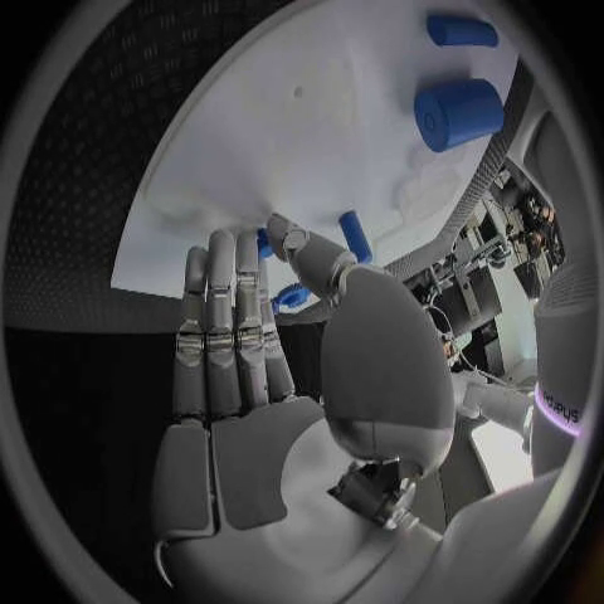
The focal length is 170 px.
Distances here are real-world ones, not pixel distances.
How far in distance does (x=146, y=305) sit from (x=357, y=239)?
0.25 metres

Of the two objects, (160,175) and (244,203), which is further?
(244,203)

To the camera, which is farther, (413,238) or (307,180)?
(413,238)

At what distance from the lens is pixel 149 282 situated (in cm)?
12.4

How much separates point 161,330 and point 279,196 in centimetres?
27.8

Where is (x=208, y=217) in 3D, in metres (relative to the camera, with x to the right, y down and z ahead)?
(-0.060, -0.045, 0.099)

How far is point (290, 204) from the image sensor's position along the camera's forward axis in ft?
0.38

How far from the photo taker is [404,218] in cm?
18.4

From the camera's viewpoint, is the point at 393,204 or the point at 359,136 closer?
the point at 359,136

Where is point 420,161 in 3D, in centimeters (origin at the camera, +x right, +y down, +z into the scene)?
(10.5, -9.5, 10.2)

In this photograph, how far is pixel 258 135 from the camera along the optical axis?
0.221 feet

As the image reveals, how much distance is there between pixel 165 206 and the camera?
0.253ft

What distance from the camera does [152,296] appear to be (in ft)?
0.52

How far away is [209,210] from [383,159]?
0.419ft

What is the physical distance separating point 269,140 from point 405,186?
13.9 cm

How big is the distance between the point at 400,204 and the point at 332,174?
4.22 inches

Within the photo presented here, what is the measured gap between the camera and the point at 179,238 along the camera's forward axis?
103 millimetres

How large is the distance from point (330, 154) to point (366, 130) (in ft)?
0.09

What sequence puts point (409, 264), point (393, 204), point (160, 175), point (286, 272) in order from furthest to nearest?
point (409, 264)
point (286, 272)
point (393, 204)
point (160, 175)

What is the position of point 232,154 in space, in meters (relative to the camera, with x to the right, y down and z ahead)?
(-0.034, -0.061, 0.071)

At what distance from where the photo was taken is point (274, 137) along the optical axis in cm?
7.1

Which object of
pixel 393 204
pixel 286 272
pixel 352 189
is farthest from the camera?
pixel 286 272

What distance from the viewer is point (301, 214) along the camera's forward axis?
0.425ft
